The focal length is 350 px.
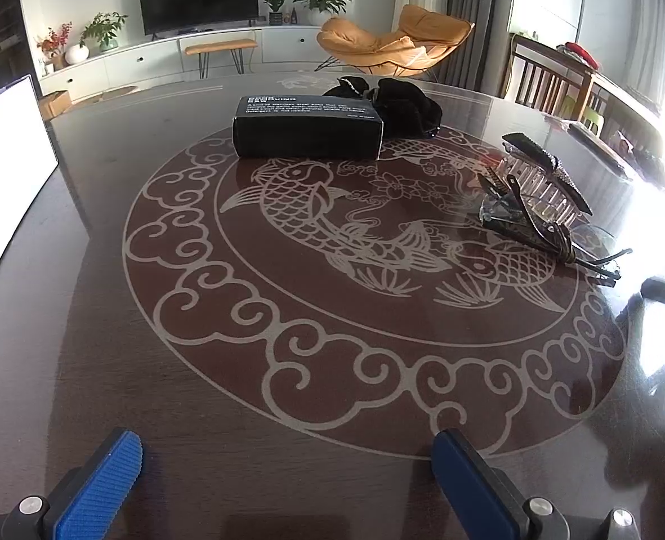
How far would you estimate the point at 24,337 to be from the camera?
5.01 inches

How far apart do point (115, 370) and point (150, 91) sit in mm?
467

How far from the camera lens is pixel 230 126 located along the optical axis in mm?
303

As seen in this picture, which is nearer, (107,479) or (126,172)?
(107,479)

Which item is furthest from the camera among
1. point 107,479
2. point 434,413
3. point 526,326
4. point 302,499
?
point 526,326

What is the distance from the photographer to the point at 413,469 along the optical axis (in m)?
0.109

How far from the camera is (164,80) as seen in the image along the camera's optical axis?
2.268 metres

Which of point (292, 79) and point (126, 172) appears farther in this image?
point (292, 79)

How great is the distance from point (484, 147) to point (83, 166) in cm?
39.0

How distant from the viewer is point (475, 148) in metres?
0.320

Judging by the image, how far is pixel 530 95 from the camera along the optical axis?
1.935 m

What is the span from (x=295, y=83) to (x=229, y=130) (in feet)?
0.619

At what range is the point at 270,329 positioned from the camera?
146 mm

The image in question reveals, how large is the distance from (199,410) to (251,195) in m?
0.142

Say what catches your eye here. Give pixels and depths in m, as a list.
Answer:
- round dark table (236, 404): 0.120 m
- black box (307, 127): 0.239 m

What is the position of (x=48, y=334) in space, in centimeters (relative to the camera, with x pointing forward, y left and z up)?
(13.1, 14.1, -2.6)

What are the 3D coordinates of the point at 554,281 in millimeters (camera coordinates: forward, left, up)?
(193, -143, -1)

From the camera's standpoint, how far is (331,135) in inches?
9.65
